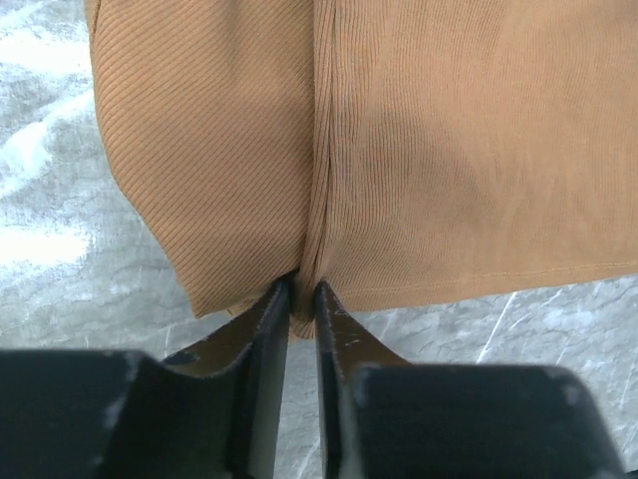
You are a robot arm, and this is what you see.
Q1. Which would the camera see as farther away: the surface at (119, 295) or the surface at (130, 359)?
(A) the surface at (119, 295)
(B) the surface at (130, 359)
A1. (A) the surface at (119, 295)

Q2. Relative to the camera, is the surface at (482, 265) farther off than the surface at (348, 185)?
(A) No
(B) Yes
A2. (B) Yes

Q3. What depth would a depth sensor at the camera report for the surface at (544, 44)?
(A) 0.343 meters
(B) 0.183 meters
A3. (B) 0.183 meters

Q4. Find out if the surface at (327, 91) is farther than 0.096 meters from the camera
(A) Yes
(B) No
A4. (A) Yes

